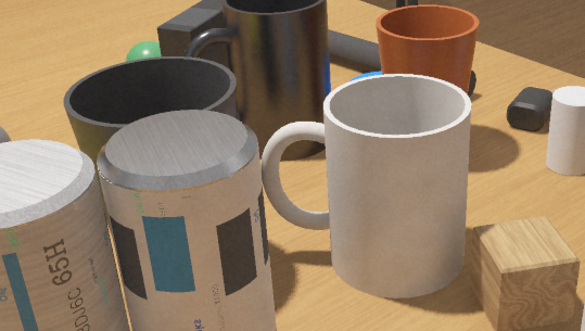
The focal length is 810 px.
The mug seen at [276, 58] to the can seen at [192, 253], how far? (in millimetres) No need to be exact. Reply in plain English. Around 230 mm, point to point.
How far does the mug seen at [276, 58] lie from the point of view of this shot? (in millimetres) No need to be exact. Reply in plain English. The mug seen at [276, 58] sits about 530 mm away.
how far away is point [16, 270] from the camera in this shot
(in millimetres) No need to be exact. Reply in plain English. Looks like 307 mm.
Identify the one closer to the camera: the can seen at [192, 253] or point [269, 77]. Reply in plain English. The can seen at [192, 253], by the look of it.
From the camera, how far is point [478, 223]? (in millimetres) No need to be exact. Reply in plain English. 486 mm or so.
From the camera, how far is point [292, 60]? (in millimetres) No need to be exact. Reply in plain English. I'd estimate 532 mm.
